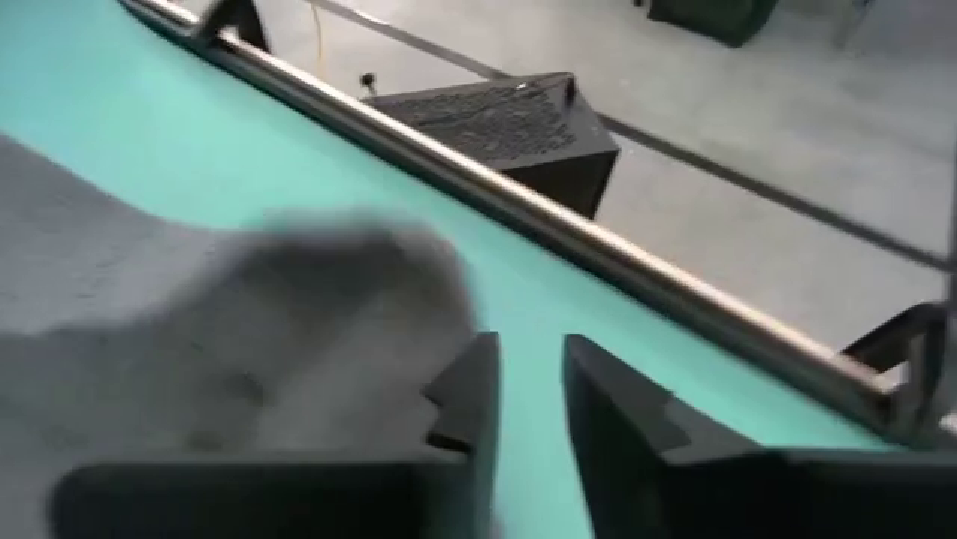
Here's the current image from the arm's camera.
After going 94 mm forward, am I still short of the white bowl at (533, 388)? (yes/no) Not in this picture
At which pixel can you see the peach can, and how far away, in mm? Peach can not found
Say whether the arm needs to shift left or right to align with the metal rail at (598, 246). right
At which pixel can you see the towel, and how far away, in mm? (226, 345), 312 mm
